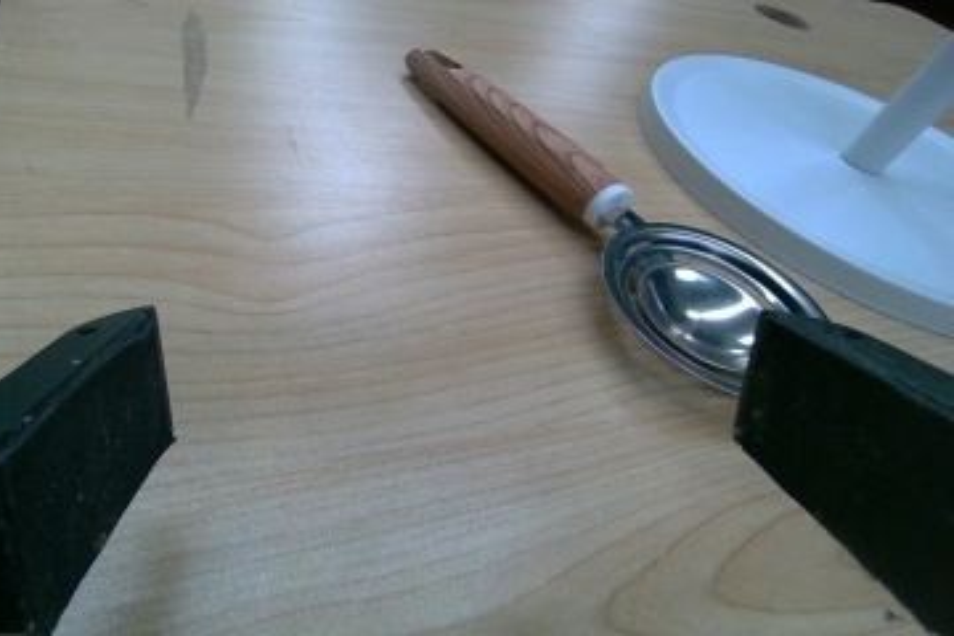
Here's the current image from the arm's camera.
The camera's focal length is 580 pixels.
### If the camera stays put, does the scoop at pixel (690, 284) need to go right or left to end up horizontally centred?
Options: left | right
left

### Is the handle at pixel (565, 173) thinner than 3 centimetres in width?
Options: Yes | No
Yes

### As seen in the frame, should the scoop at pixel (690, 284) be carried up or down to reach the handle at pixel (565, 173)?
Options: down | up
up

